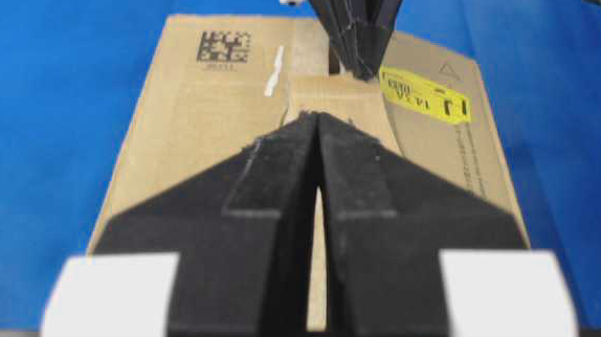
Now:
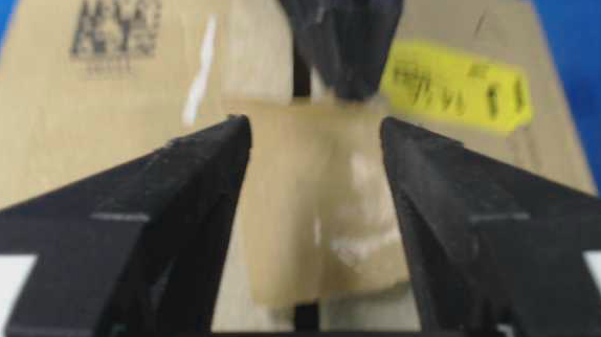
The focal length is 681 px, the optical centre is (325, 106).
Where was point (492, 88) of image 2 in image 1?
[448, 101]
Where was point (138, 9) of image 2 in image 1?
[236, 38]
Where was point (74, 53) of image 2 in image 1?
[199, 58]
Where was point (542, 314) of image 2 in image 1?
on the gripper
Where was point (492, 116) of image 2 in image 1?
[447, 113]
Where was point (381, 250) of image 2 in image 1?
hidden
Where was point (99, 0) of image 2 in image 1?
[213, 32]
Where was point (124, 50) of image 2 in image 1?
[228, 58]
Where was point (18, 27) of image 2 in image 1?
[164, 42]
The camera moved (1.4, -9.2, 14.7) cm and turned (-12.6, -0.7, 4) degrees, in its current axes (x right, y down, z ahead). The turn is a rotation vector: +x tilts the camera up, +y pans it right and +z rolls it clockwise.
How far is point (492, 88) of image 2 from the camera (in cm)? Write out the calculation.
Same point in image 1: (448, 101)
Lens distortion: small
Corrected for the turn = (448, 101) rotated by (12.6, 0.7, -4) degrees = (454, -61)
Parallax in y = -61 − 88 = -149 px
Pixels from centre = -61 − 106 = -167 px
Depth = (focal length × move down − pixels from centre × move ahead) ÷ parallax = (681 × (-9.2) − (-167) × 14.7) ÷ (-149) = (-6265.2 − (-2454.9)) ÷ (-149) = -3810.3 ÷ (-149) = 25.6 cm
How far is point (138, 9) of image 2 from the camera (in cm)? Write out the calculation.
Same point in image 1: (236, 38)
Lens distortion: small
Corrected for the turn = (236, 38) rotated by (12.6, 0.7, -4) degrees = (230, -112)
Parallax in y = -112 − 9 = -121 px
Pixels from centre = -112 − 106 = -218 px
Depth = (focal length × move down − pixels from centre × move ahead) ÷ parallax = (681 × (-9.2) − (-218) × 14.7) ÷ (-121) = (-6265.2 − (-3204.6)) ÷ (-121) = -3060.6 ÷ (-121) = 25.3 cm
